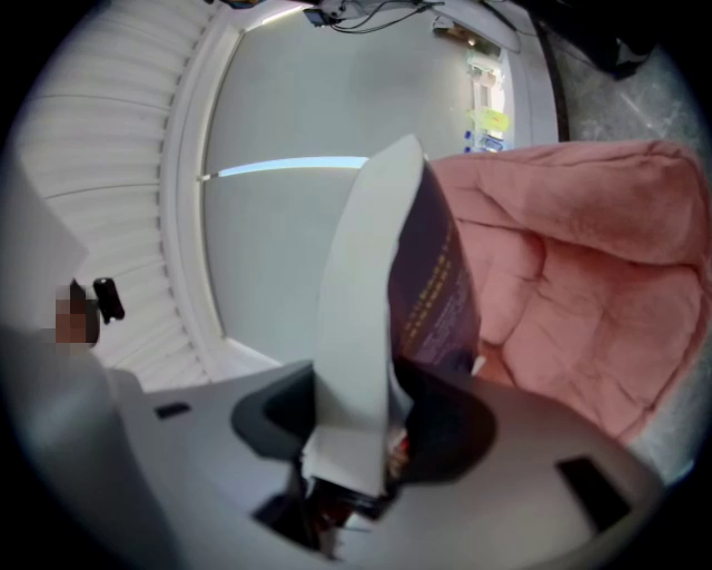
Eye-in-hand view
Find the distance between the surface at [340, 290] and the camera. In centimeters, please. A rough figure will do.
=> around 9 centimeters
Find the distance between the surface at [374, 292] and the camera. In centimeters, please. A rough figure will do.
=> around 8 centimeters
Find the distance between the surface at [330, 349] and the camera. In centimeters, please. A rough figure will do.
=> around 8 centimeters
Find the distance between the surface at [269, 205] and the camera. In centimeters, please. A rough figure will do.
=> around 96 centimeters
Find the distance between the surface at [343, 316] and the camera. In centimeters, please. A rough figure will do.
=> around 8 centimeters
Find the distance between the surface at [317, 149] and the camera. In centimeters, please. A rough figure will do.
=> around 78 centimeters
